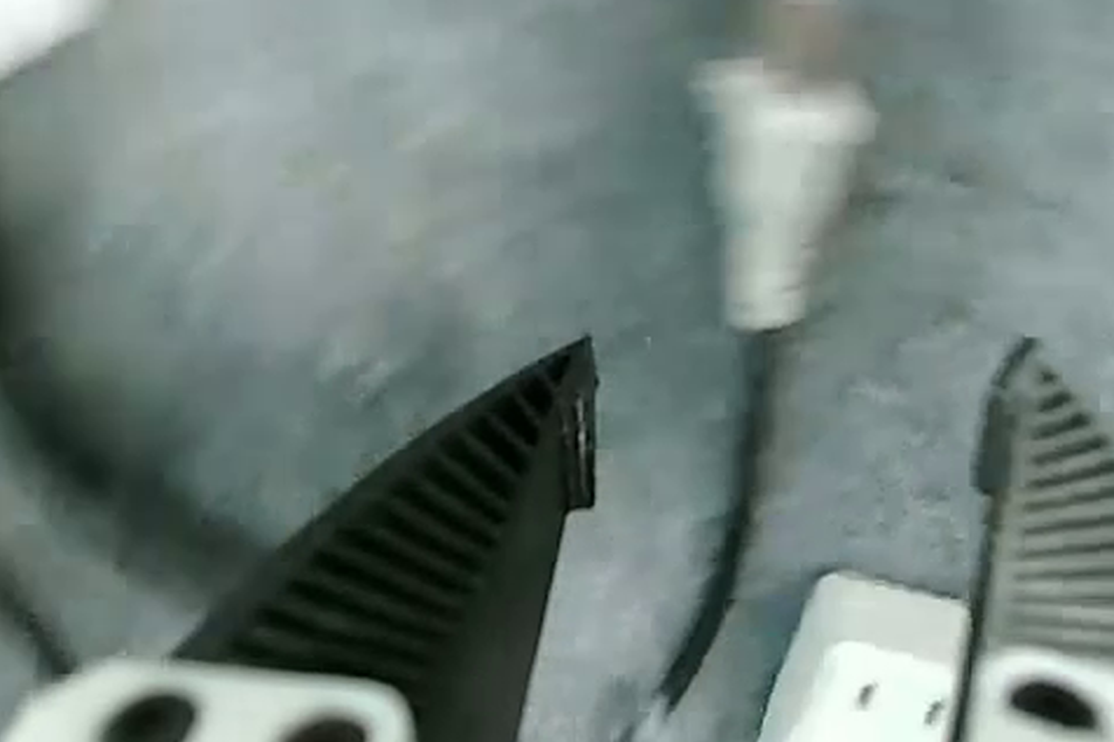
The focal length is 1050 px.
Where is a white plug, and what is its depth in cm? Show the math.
Location: (794, 125)
Edges: (714, 156), (872, 136)
Size in pixels = sqrt((872 - 714)^2 + (156 - 136)^2) = 159 px
Physical size ≈ 2.4 cm
Distance from the camera = focal length * physical size / size in pixels = 1050 * 2.4 / 159 = 15.8 cm
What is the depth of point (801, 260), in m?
0.167
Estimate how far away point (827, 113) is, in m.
0.157
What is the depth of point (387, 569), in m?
0.091
